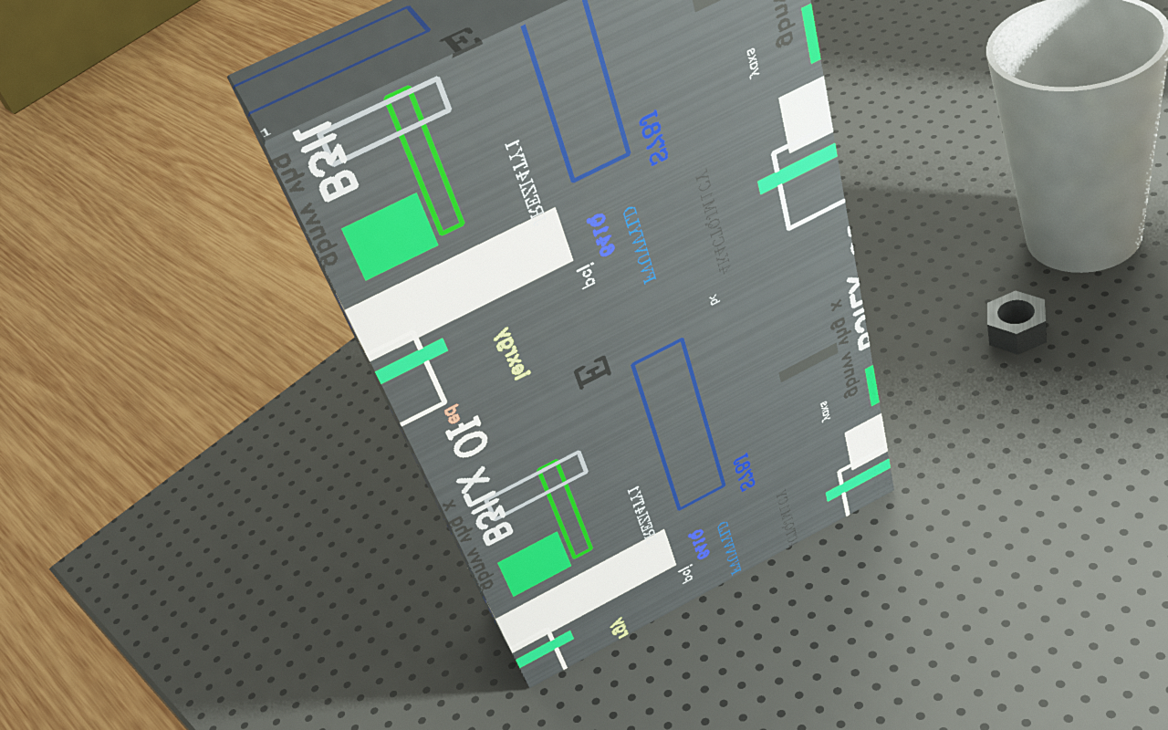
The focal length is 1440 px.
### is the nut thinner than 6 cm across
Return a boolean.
true

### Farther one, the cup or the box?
Checking the cup against the box, the farther from the camera turns out to be the cup.

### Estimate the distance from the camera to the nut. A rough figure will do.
The distance between the camera and the nut comes out to 68 cm.

